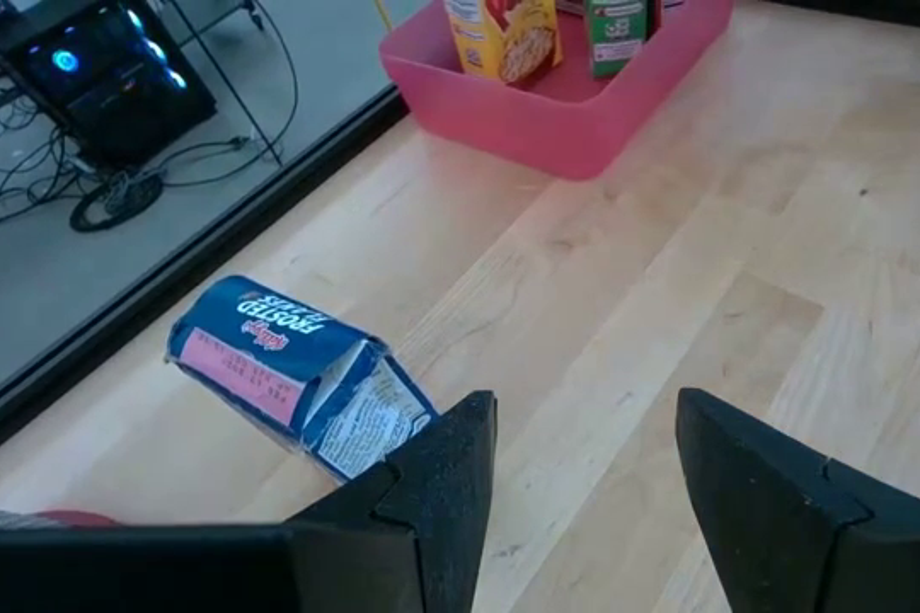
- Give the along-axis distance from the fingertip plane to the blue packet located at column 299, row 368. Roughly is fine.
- 2 inches
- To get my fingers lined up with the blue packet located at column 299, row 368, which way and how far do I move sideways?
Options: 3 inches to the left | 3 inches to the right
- 3 inches to the left
